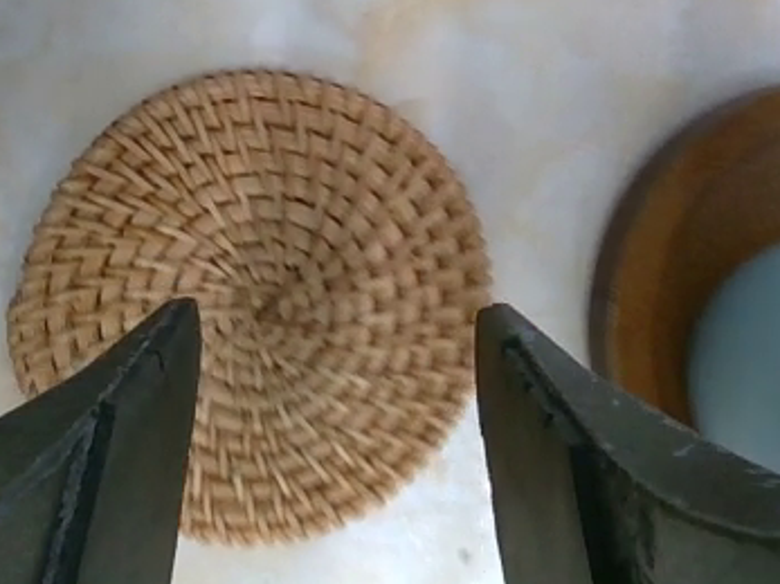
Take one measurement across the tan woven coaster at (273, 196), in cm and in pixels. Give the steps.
Real span: about 9.6 cm
Edge pixels: (92, 147), (433, 449)
Apparent span = sqrt((433 - 92)^2 + (449 - 147)^2) = 456 px
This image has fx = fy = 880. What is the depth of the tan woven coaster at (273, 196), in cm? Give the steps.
Distance = focal length * real span / apparent span = 880 * 9.6 / 456 = 18.5 cm
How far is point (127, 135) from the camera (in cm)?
17.4
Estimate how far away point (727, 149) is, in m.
0.190
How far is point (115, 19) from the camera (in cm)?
17.7
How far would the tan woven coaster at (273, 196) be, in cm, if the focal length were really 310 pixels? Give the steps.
Distance = focal length * real span / apparent span = 310 * 9.6 / 456 = 6.5 cm
